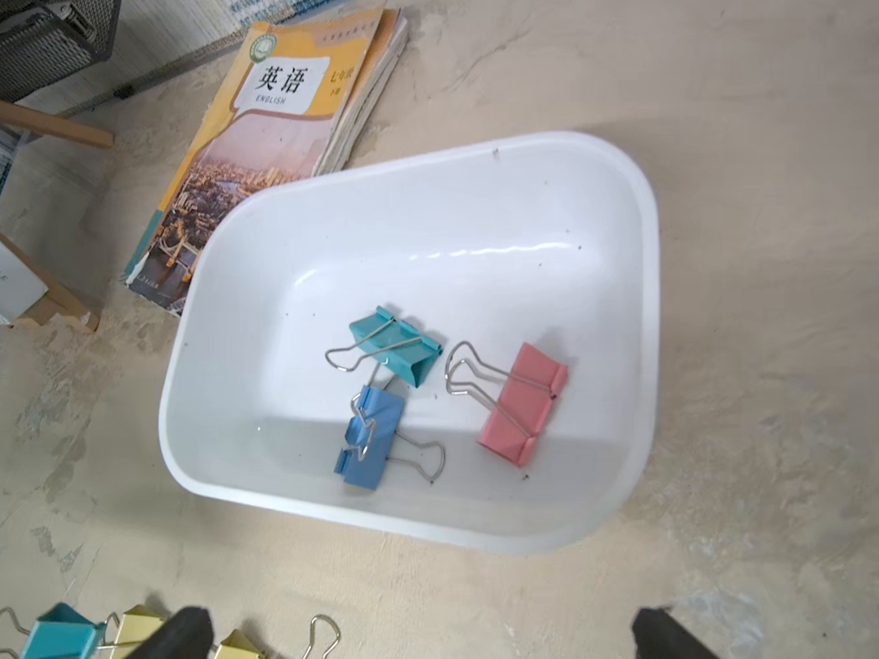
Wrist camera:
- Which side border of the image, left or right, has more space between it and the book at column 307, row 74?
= right
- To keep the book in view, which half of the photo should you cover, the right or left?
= right
